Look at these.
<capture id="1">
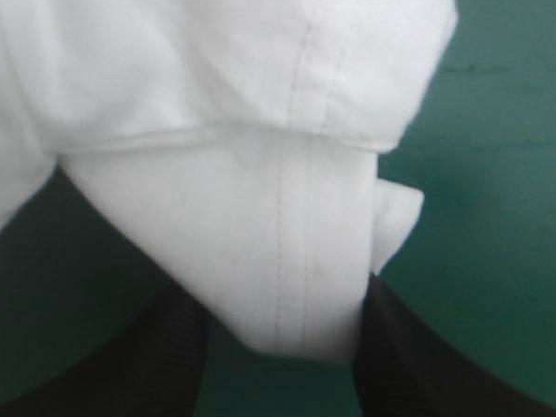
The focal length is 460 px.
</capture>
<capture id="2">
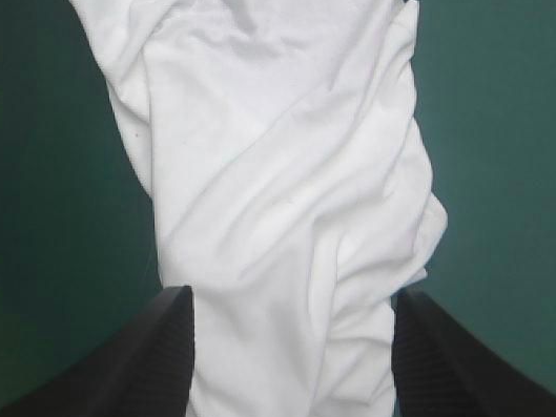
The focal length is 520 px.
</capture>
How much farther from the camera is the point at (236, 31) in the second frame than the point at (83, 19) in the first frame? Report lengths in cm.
30.2 centimeters.
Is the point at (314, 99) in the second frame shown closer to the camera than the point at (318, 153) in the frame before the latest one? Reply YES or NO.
NO.
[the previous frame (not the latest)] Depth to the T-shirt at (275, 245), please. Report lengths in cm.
9.9 centimeters.
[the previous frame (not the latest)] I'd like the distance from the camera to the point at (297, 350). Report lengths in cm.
10.9 centimeters.
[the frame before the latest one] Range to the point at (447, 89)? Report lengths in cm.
10.3 centimeters.
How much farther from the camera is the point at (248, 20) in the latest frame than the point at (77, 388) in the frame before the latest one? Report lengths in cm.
30.4 centimeters.
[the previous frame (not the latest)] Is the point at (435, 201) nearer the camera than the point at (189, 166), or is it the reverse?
The point at (189, 166).
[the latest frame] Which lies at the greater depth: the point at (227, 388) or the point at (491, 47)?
The point at (491, 47).
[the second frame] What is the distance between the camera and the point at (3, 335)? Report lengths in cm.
36.6 centimeters.
